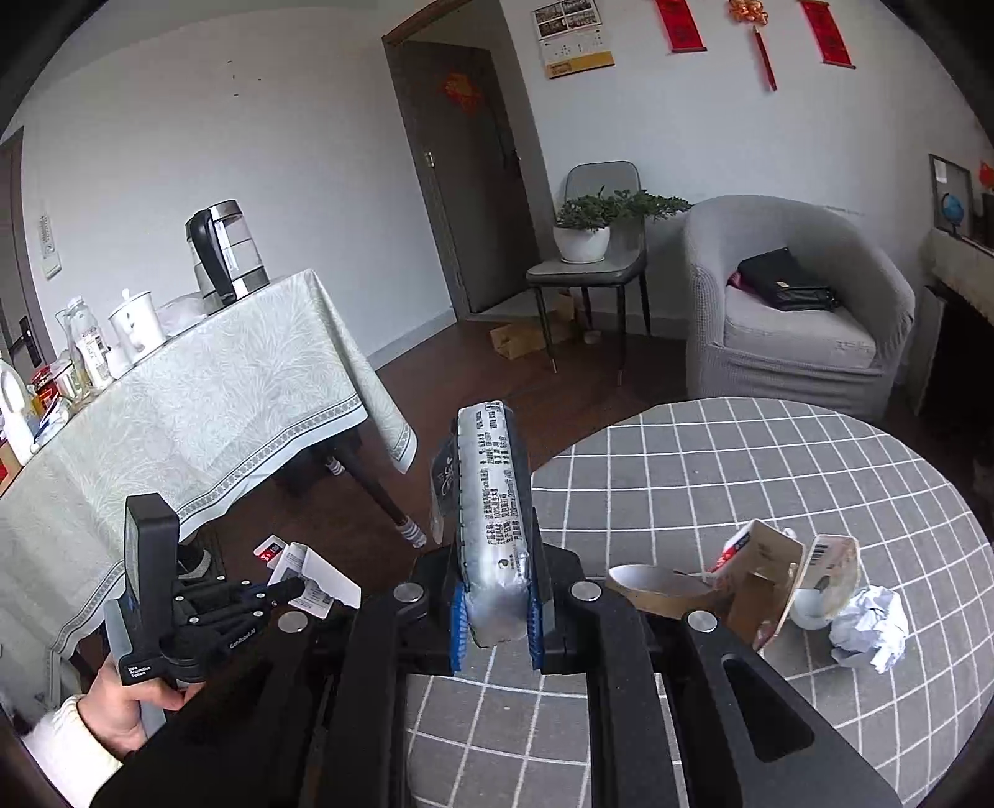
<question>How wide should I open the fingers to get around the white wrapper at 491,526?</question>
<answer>1.6 cm</answer>
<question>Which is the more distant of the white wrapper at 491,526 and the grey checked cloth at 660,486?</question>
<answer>the grey checked cloth</answer>
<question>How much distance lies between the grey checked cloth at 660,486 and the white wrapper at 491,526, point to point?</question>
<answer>22.8 cm</answer>
